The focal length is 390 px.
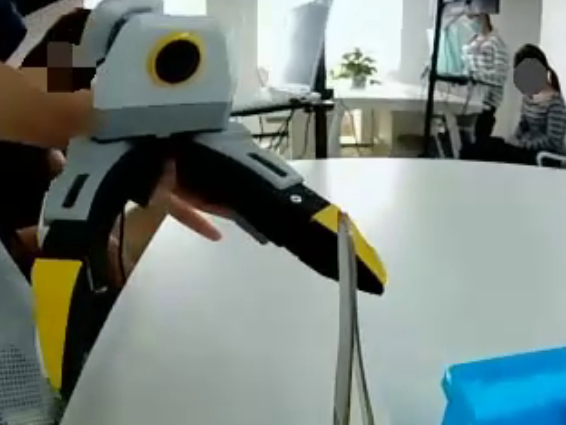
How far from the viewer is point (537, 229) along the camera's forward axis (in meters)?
0.444

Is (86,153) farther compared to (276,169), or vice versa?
(276,169)

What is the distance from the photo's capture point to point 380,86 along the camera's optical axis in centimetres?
297.7

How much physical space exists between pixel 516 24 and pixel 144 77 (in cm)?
485.3

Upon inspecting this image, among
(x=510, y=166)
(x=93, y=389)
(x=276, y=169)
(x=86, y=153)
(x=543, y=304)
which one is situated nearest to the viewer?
(x=86, y=153)

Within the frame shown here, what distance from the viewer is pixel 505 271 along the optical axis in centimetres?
35.2

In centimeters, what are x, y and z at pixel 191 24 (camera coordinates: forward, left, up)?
(16.7, 4.7, 9.2)

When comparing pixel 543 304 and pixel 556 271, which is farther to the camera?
pixel 556 271

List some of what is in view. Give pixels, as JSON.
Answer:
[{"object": "tweezers", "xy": [345, 347]}]

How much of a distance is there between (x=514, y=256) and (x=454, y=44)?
168.6 centimetres

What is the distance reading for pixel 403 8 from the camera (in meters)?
3.792

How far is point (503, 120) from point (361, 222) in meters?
3.116

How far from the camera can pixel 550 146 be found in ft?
5.768

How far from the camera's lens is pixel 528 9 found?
3461 mm

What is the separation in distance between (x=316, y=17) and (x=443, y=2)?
131.0 centimetres

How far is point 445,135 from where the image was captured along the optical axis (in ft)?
7.196

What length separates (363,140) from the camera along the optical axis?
369.1cm

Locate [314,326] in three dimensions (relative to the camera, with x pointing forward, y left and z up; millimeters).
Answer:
(301, -25, -92)
